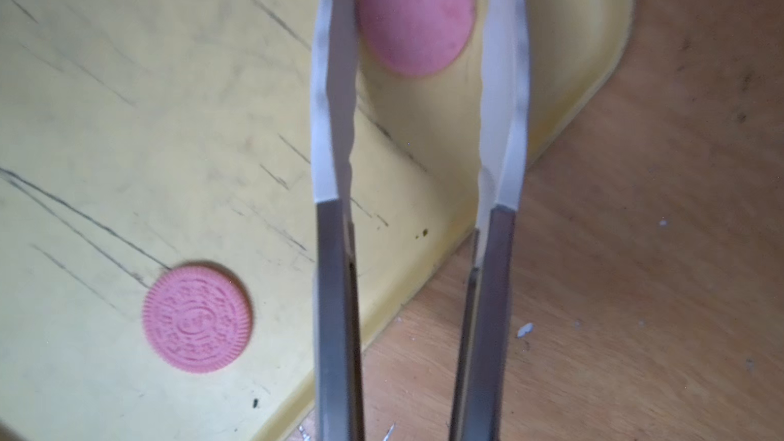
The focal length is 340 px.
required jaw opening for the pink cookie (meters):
0.04
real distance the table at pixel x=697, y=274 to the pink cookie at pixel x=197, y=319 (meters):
0.22
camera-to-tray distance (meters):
0.13
